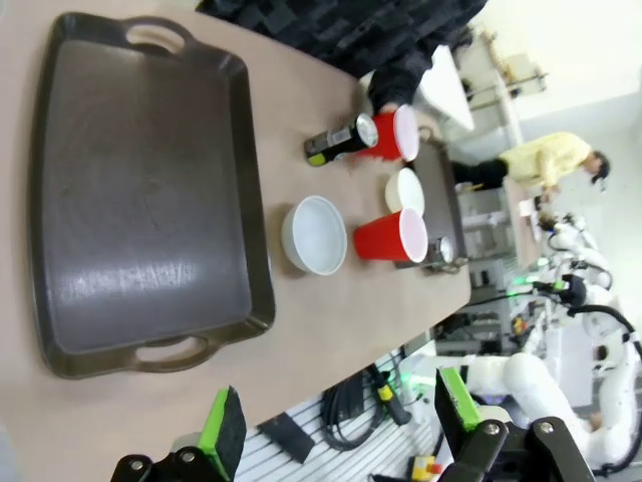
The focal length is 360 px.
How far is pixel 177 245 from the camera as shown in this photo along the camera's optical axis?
1.342 feet

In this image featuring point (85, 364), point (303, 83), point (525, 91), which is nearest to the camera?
point (85, 364)

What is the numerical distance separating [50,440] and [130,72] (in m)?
0.420

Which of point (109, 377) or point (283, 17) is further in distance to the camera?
point (283, 17)

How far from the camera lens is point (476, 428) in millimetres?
99

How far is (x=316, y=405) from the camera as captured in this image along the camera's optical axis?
741 mm

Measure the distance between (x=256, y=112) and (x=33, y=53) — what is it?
1.142 feet

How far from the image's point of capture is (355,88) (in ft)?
2.610

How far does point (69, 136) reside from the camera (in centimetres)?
30.8

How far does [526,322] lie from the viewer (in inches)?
90.41

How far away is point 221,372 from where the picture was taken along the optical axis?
0.441 m

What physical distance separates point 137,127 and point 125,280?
0.179 m

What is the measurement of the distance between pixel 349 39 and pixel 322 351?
59.9cm

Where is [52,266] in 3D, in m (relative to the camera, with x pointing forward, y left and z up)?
(0.288, 0.251, -0.017)

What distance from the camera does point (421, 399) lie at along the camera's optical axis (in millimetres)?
978

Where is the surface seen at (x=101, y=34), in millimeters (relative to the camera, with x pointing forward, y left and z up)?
(330, 253, 256)

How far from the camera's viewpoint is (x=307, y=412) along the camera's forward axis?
720mm

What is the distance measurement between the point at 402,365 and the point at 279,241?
0.631 metres

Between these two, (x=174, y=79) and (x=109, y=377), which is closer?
(x=109, y=377)

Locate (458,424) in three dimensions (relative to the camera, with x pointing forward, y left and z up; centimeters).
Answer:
(10.9, -5.1, -6.1)

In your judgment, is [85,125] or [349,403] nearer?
[85,125]

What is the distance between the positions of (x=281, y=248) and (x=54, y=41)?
42.1 cm

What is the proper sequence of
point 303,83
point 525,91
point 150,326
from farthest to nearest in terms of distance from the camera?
1. point 525,91
2. point 303,83
3. point 150,326
